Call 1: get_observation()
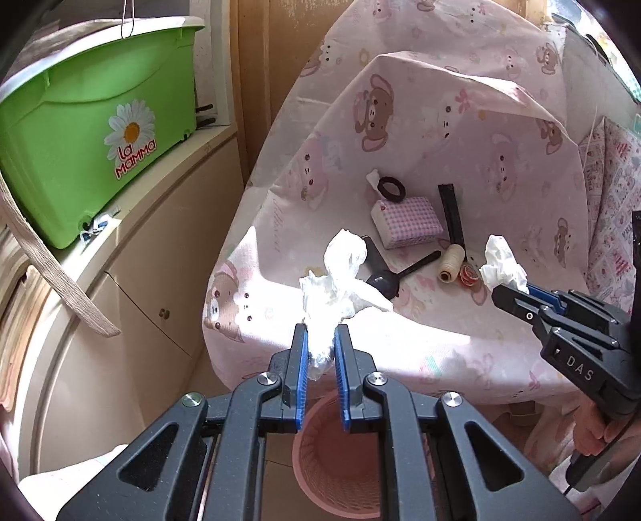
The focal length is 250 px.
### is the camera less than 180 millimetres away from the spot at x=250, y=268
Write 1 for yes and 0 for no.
0

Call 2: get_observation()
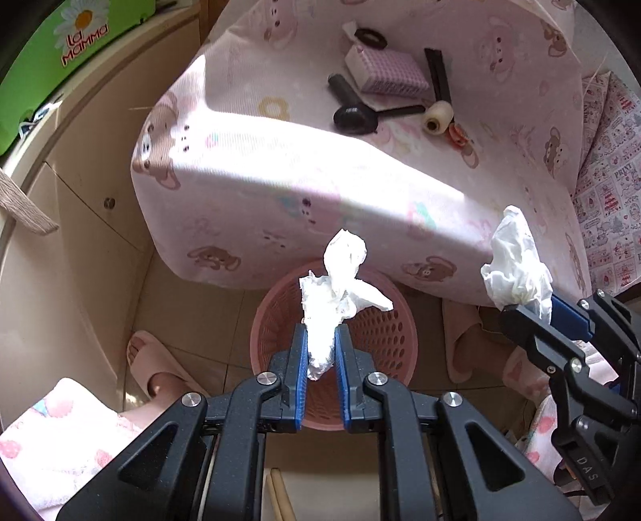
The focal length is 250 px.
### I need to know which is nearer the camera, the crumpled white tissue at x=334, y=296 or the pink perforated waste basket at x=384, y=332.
the crumpled white tissue

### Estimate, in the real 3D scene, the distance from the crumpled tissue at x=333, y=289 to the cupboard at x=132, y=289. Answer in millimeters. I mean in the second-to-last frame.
352 millimetres

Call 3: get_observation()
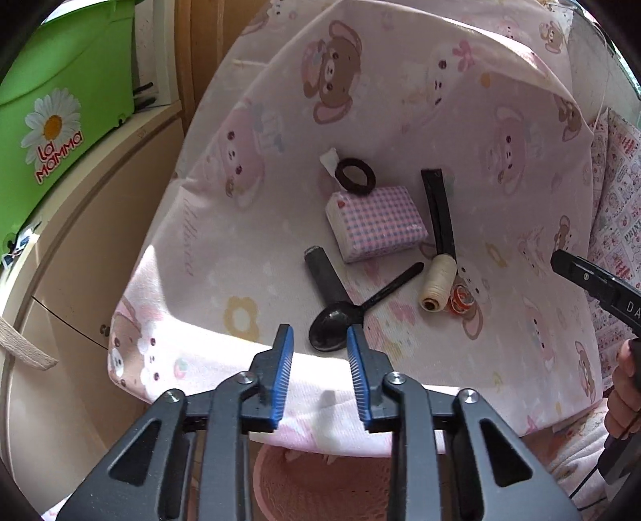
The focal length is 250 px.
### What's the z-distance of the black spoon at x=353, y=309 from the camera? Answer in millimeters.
160 millimetres

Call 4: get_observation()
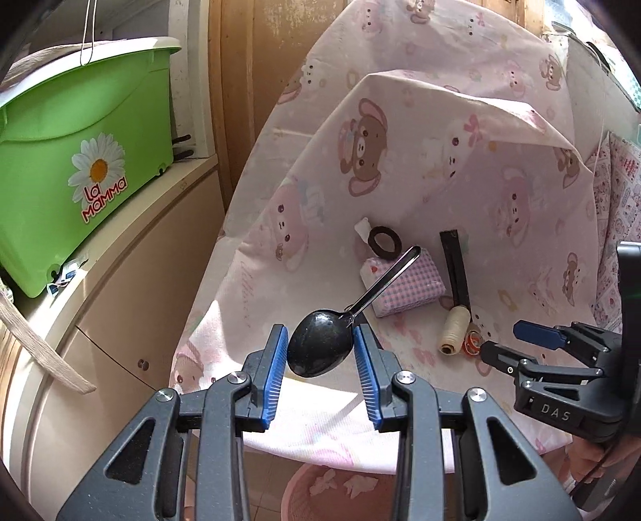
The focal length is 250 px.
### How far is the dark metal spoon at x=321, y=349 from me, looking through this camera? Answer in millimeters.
119 millimetres

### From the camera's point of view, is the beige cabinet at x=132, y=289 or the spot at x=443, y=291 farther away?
the beige cabinet at x=132, y=289

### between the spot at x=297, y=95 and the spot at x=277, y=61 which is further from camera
the spot at x=277, y=61

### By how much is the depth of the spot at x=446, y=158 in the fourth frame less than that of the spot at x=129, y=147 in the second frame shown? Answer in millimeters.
115 millimetres

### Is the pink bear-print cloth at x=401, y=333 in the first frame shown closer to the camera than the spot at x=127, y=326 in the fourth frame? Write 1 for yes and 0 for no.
1

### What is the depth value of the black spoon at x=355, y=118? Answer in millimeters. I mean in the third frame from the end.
158 millimetres

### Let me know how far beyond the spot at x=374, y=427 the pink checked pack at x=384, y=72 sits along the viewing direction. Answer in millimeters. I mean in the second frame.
102 millimetres

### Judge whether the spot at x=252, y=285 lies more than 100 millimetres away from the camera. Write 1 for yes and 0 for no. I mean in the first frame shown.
1

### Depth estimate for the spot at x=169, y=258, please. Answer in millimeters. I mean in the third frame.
147 millimetres

